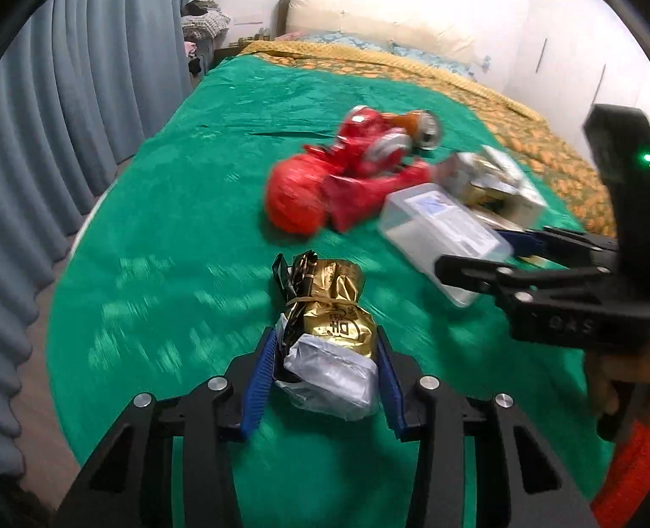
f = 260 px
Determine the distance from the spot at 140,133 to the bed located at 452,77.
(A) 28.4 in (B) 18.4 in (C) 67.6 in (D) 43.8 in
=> (C)
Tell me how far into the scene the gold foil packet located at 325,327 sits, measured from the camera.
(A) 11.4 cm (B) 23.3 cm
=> (A)
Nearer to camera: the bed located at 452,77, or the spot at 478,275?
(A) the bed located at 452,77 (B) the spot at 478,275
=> (B)
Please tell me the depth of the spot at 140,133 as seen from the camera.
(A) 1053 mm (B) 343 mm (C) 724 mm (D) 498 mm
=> (A)
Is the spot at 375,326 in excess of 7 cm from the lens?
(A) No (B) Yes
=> (B)
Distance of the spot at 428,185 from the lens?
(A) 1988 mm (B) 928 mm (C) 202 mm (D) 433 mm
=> (C)
